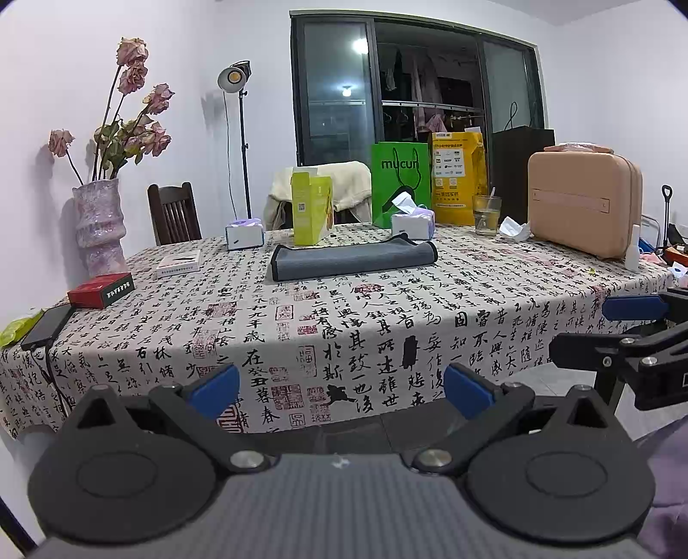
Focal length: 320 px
Question: Distance from camera to the surface at (x=457, y=263): does it exceed 300 millimeters? (yes/no)
Answer: yes

Question: Which is the more faraway one, the surface at (x=579, y=416) or the surface at (x=73, y=305)?
Answer: the surface at (x=73, y=305)

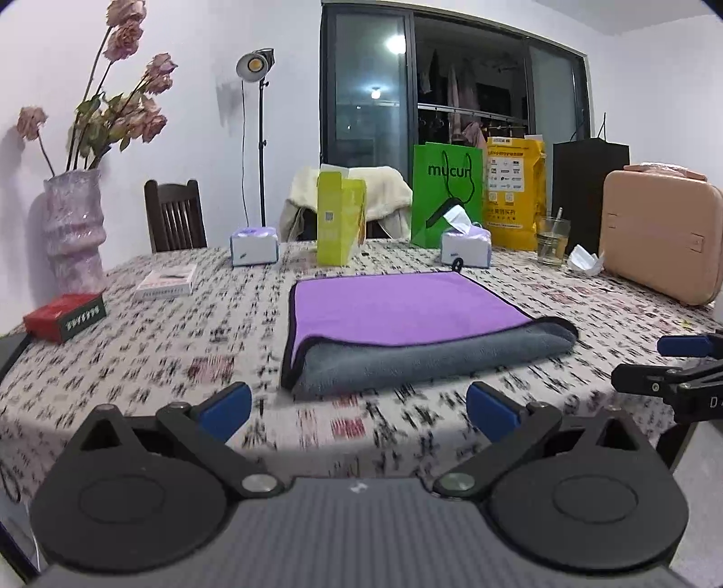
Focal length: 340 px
Question: Distance from camera to the surface at (x=570, y=343): does it exceed 540 millimeters? (yes/no)
Answer: no

Question: Which is the more faraway one, the surface at (x=368, y=135) or the surface at (x=220, y=184)?
Answer: the surface at (x=368, y=135)

